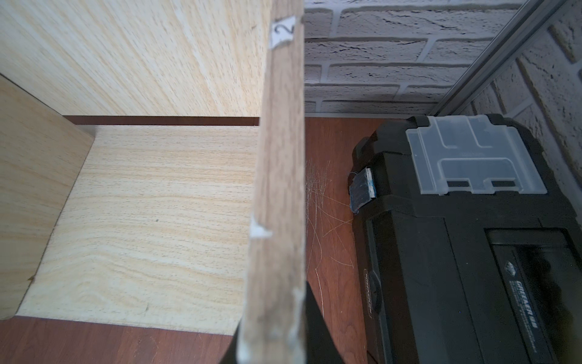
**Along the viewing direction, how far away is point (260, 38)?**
About 9.5 centimetres.

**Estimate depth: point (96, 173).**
About 17.2 centimetres.

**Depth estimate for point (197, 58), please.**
About 10.7 centimetres.

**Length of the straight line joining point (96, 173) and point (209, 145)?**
About 9.9 centimetres.

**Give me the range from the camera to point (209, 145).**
About 16.9 centimetres.

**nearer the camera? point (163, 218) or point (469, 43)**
Point (163, 218).

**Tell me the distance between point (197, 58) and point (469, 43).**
About 45.8 centimetres.

